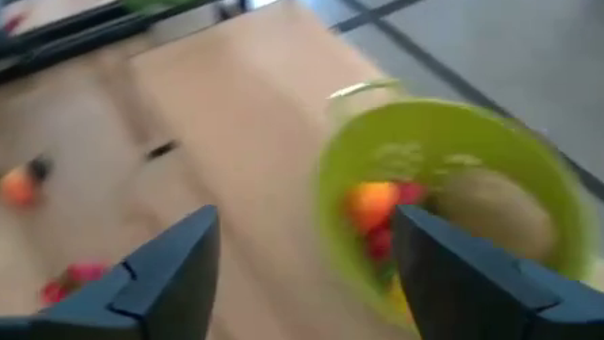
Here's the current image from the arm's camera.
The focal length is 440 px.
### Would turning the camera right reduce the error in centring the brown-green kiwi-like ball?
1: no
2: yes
2

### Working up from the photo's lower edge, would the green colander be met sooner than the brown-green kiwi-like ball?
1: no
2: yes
1

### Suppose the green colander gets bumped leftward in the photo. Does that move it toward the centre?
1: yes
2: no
1

